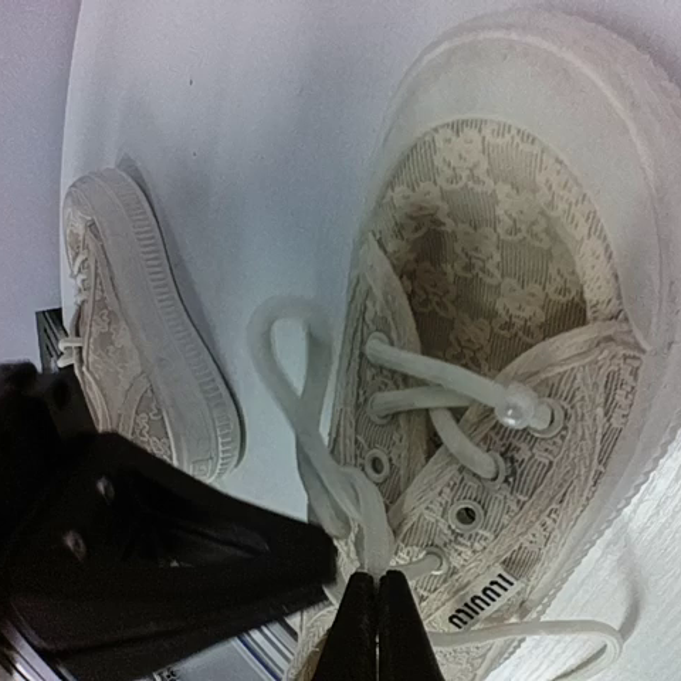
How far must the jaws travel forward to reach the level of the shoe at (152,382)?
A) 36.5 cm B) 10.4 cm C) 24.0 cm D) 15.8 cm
D
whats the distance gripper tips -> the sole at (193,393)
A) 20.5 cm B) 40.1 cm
A
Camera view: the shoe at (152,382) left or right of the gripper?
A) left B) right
A
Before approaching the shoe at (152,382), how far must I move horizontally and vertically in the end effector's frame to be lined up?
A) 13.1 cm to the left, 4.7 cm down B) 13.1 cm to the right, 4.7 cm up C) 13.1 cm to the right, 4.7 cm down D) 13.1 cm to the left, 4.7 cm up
A
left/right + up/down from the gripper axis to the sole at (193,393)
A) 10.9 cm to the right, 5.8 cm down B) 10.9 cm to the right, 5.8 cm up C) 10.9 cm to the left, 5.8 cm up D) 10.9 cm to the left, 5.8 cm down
D
